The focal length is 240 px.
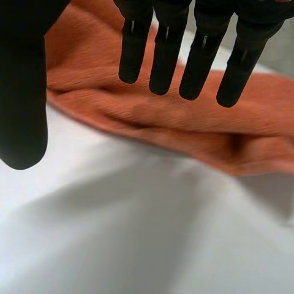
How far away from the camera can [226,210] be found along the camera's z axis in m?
0.186

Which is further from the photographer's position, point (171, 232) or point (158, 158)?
point (158, 158)

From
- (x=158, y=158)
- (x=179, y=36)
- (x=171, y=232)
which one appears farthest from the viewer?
(x=158, y=158)

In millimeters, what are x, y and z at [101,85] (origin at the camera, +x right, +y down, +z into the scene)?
(-44, -59, 230)

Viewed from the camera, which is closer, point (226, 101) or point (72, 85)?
point (226, 101)

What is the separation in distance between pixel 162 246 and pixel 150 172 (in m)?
0.059

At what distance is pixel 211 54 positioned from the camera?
0.126 metres

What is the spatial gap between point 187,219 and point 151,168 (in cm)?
4.9

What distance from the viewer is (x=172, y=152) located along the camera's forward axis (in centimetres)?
21.7

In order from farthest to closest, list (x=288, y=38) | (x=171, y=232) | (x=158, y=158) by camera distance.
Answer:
1. (x=288, y=38)
2. (x=158, y=158)
3. (x=171, y=232)

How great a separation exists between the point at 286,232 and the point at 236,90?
0.400 feet

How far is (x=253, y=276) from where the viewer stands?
15.4 cm

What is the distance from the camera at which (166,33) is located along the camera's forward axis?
0.122m

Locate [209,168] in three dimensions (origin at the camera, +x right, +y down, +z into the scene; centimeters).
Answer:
(5.4, 1.9, 21.5)

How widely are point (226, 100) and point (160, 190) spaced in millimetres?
81

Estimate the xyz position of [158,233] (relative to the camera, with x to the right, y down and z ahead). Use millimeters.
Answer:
(8, 56, 158)

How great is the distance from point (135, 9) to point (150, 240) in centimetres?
13.1

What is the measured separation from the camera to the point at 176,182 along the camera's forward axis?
0.193 meters

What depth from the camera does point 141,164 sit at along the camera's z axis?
197 millimetres

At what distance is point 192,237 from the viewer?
16.1 centimetres

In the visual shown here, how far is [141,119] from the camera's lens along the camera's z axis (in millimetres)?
215

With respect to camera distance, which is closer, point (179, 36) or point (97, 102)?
point (179, 36)

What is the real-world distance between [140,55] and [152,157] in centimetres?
9.1
